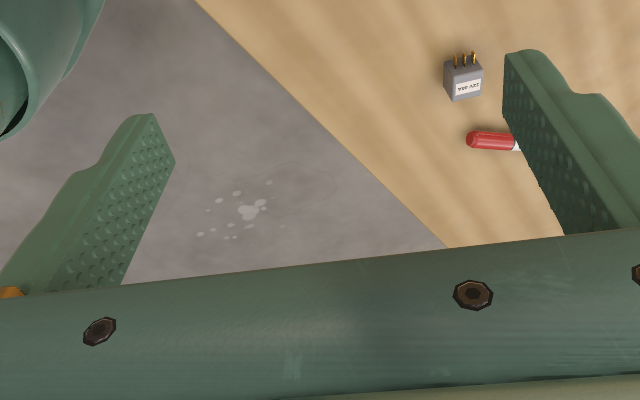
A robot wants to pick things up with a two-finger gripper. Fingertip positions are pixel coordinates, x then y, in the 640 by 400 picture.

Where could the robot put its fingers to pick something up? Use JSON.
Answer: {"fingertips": [[432, 75], [487, 61]]}

